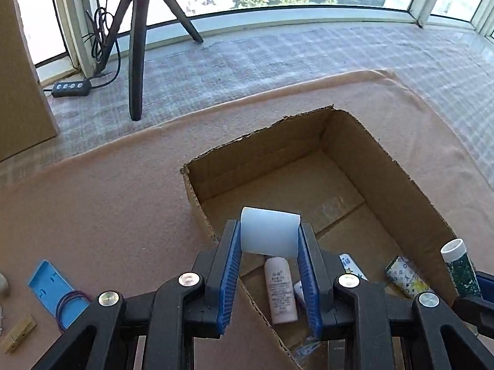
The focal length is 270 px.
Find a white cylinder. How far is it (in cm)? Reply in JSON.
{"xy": [269, 230], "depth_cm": 11.7}
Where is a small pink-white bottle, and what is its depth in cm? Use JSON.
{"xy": [280, 289], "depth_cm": 19.0}
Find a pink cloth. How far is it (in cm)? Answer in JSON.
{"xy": [92, 209], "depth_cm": 22.3}
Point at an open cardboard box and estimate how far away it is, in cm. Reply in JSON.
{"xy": [302, 139], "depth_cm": 27.6}
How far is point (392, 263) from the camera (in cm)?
22.1
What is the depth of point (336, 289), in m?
0.073
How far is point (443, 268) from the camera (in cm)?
20.5
